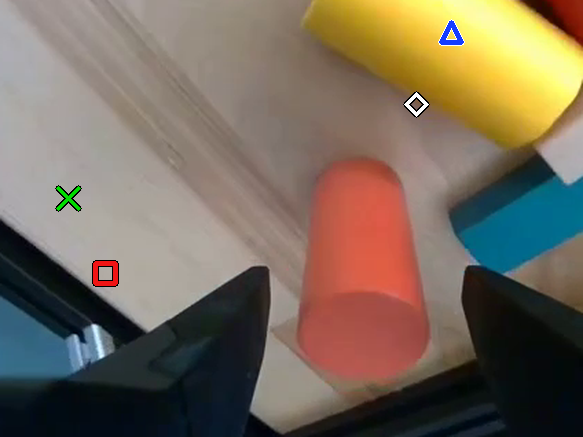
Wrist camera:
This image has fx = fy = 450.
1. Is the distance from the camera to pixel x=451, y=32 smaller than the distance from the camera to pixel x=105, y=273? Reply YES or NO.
YES
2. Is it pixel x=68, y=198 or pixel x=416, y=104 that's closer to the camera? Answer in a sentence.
Looking at pixel x=68, y=198 and pixel x=416, y=104, what sits nearer the lens is pixel x=416, y=104.
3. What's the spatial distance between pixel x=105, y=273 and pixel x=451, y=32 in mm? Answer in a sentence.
Measured in 3D, the distance from pixel x=105, y=273 to pixel x=451, y=32 is 148 mm.
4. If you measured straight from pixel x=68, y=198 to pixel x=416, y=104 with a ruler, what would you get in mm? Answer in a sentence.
The actual distance between pixel x=68, y=198 and pixel x=416, y=104 is close to 118 mm.
